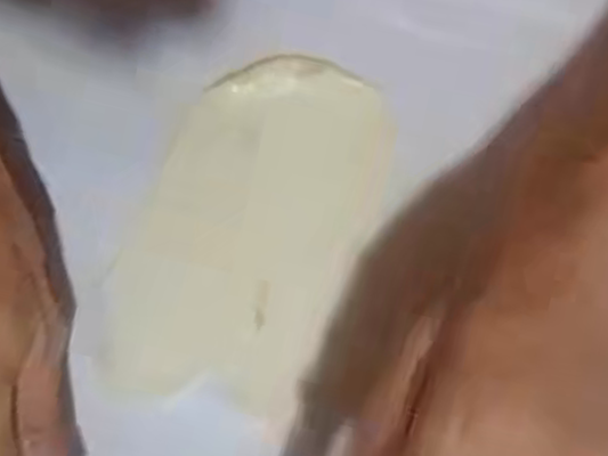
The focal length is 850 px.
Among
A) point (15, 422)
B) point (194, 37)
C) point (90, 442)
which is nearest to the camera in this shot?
point (15, 422)

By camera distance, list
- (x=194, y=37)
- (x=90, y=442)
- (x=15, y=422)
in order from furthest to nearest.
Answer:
(x=194, y=37), (x=90, y=442), (x=15, y=422)

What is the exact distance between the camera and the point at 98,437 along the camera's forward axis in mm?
341

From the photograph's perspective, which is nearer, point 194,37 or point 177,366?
point 177,366

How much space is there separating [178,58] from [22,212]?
0.116m

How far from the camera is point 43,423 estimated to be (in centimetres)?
30.8

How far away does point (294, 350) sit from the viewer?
0.346 meters

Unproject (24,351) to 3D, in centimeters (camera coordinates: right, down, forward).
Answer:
(-9.8, 4.3, 29.7)

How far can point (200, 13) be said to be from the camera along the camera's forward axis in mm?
388

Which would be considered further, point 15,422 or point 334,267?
point 334,267

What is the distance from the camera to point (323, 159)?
360mm

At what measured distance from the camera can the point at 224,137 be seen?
1.207 ft

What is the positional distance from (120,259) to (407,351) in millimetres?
150

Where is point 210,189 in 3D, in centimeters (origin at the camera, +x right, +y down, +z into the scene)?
(-4.0, -1.6, 36.5)

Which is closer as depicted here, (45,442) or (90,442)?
(45,442)

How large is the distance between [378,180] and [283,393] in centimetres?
9.7

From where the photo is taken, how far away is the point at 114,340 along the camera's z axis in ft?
1.157

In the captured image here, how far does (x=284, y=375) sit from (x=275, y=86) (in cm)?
12.4

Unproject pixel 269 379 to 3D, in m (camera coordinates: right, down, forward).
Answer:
(-0.014, 0.061, 0.344)

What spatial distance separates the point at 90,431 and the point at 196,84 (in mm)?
160

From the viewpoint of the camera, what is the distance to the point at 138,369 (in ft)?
1.138

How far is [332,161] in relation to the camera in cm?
36.0

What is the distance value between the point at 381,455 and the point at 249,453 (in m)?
0.097
